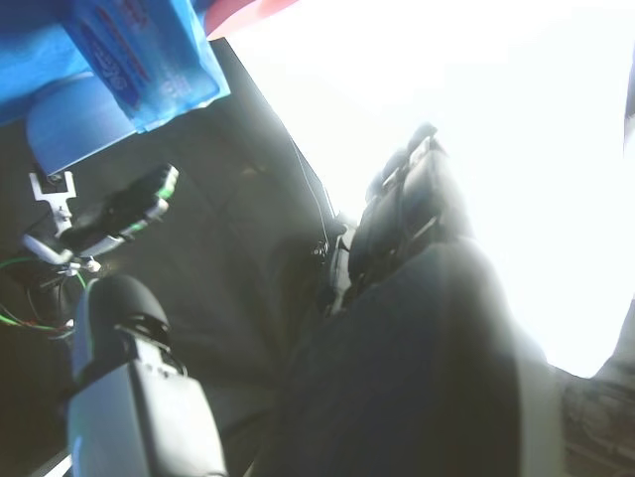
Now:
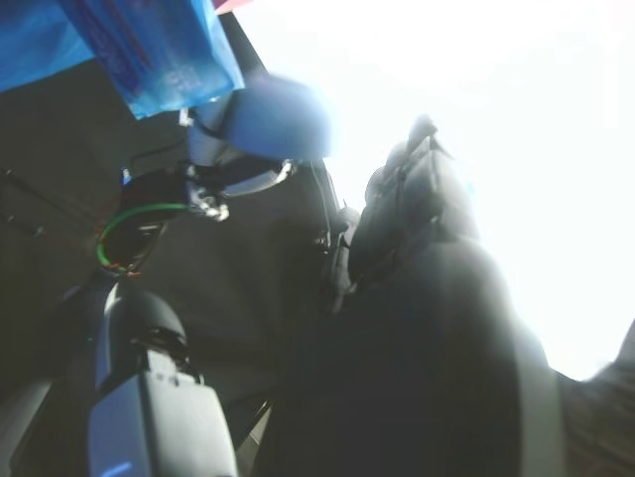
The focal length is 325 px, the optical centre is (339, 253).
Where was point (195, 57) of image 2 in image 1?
[186, 66]
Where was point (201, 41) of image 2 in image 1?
[191, 53]
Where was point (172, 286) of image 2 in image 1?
[174, 306]
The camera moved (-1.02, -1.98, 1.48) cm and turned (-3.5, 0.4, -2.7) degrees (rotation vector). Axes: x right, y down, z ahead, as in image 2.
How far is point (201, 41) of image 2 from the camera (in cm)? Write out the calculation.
Match in image 1: (191, 53)
Lens distortion: small
Corrected for the turn = (191, 53) rotated by (3.5, -0.4, 2.7) degrees = (193, 17)
Disparity in y = 17 - 41 = -24 px
Pixels from centre = 17 - 253 = -236 px
Depth = (focal length · move down - pixels from centre · move ahead) / disparity = (325 · (-1.98) - (-236) · 1.48) / (-24) = (-643.5 - (-349.28)) / (-24) = -294.22 / (-24) = 12.3 cm
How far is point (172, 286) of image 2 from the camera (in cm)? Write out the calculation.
Match in image 1: (174, 306)
Lens distortion: small
Corrected for the turn = (174, 306) rotated by (3.5, -0.4, 2.7) degrees = (171, 278)
Disparity in y = 278 - 286 = -8 px, too small to triangulate
Depth by eye ≈ 85.1 cm
